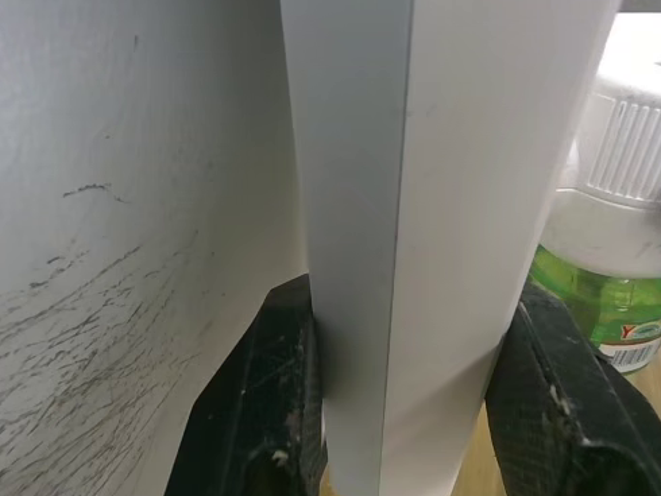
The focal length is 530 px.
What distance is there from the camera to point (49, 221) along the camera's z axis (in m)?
0.070

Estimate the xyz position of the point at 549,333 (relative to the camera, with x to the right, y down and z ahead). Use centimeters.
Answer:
(2.9, 1.1, 7.1)

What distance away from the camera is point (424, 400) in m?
0.081

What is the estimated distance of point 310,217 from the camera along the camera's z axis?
0.065 m

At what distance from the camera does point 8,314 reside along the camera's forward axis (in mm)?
69

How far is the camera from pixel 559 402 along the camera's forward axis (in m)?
0.061

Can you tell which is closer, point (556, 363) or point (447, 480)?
point (556, 363)

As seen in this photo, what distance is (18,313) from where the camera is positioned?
70 mm

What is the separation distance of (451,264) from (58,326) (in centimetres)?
5.6

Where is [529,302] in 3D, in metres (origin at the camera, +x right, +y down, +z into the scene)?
(0.029, 0.008, 0.077)

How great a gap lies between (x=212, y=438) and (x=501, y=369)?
43 millimetres

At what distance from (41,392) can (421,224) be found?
0.060m

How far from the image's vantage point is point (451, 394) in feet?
0.264

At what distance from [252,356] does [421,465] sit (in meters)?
0.046

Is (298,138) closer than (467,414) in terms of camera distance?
Yes

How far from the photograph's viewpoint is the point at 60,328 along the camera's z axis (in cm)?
7.8

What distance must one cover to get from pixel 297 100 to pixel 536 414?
47 millimetres

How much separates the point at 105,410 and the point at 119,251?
0.030 meters

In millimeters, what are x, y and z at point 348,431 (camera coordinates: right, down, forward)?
(3, 32, 93)

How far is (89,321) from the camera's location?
8.3 centimetres

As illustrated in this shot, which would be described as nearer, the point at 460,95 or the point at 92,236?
the point at 460,95
